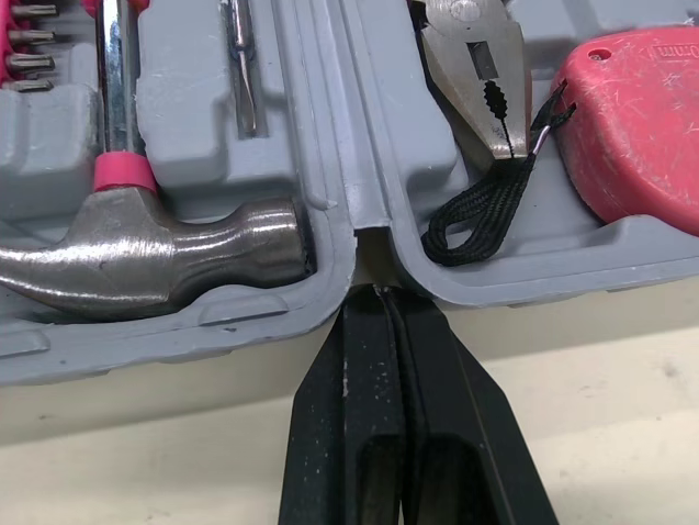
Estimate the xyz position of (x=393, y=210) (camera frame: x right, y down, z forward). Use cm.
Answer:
(0.9, -1.1, 9.1)

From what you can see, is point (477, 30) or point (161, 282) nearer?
point (161, 282)

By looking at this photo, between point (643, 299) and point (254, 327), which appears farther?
point (643, 299)

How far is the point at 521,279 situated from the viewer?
86 millimetres

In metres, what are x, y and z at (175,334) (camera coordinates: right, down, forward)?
(-0.032, 0.013, 0.077)

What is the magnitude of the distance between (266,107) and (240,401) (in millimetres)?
67

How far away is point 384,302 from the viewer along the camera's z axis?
3.46 inches

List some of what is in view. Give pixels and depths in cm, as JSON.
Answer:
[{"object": "tape measure", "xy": [640, 121], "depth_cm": 9.7}]

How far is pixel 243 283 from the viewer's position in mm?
85

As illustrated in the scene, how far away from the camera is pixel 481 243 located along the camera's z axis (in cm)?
9.0

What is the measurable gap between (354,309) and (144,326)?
0.128ft

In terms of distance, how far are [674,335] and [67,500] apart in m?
0.137

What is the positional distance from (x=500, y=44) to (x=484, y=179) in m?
0.038

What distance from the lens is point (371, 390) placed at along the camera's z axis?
0.062 m

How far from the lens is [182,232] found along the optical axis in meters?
0.088

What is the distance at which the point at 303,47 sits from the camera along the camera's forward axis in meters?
0.100

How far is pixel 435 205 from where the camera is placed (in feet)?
0.328
